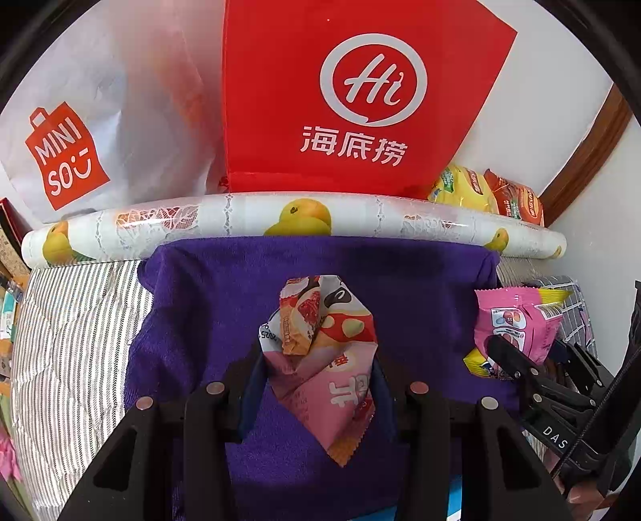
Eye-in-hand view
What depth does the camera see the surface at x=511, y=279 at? ~28.2 cm
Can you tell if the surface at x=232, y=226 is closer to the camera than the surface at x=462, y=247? Yep
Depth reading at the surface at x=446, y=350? ~19.8 cm
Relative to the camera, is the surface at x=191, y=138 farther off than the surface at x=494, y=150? Nope
